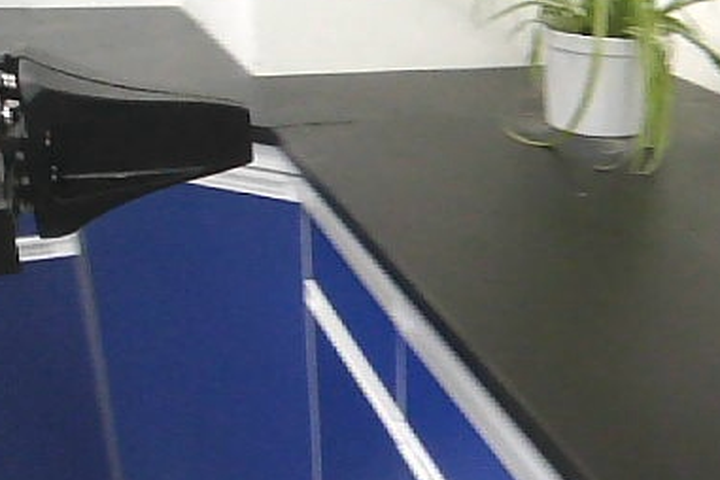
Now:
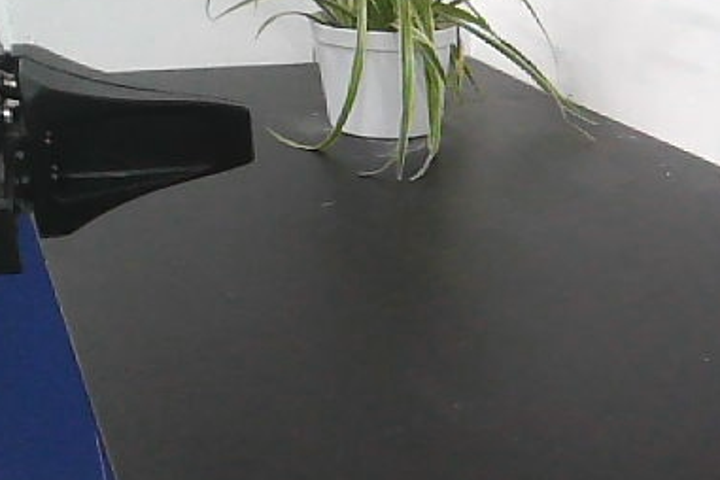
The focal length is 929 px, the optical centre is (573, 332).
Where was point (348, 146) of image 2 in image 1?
[574, 143]
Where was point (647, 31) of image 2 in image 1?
out of view
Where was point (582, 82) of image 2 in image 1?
out of view
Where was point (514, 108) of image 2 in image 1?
[707, 110]
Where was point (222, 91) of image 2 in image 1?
[438, 91]
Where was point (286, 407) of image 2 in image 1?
[641, 365]
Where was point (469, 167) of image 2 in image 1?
[693, 163]
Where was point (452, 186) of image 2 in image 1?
[686, 180]
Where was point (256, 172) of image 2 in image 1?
[509, 165]
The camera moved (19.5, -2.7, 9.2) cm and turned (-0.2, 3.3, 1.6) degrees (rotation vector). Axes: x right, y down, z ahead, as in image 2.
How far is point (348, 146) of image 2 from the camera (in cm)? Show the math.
Same point in image 1: (574, 143)
Lens distortion: small
With the camera's turn undone = (574, 143) rotated by (0.2, -3.3, -1.6) degrees = (515, 140)
Disparity in x = 515 - 348 = 167 px
Pixels from centre = 515 - 573 = -58 px
Depth = (focal length * move right - pixels from centre * move ahead) / disparity = (929 * 19.5 - (-58) * 9.2) / 167 = (18115.5 - (-533.6)) / 167 = 18649.1 / 167 = 111.7 cm
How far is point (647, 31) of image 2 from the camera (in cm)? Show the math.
Same point in image 1: out of view, so can't triangulate
Depth by eye ≈ 120.7 cm
